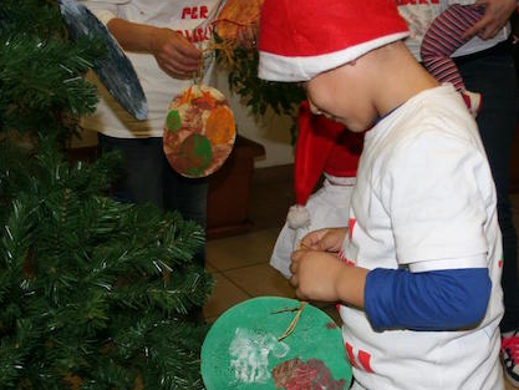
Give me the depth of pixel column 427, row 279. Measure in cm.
Depth: 134.4 centimetres.

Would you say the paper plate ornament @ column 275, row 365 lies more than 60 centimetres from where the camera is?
Yes

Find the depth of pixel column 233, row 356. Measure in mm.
1495 millimetres, roughly.

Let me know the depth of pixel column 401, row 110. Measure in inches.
55.5 inches, roughly.

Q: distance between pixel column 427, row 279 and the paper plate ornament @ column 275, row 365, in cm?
It comes to 27.3 centimetres.

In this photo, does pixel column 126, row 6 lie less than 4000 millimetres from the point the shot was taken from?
Yes

